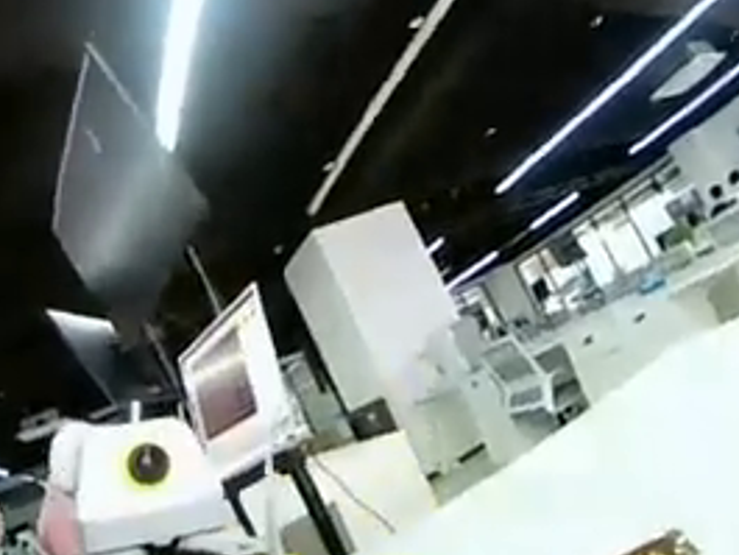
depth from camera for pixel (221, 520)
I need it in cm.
Roughly 28.2 cm.
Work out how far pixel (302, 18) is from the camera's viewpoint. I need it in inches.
Roughly 107.4 in.
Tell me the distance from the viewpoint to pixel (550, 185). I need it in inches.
Roughly 220.8 in.
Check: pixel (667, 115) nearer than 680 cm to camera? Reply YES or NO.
YES.
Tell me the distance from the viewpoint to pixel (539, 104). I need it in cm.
Roughly 474.7 cm.
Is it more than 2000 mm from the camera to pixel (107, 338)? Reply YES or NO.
NO.
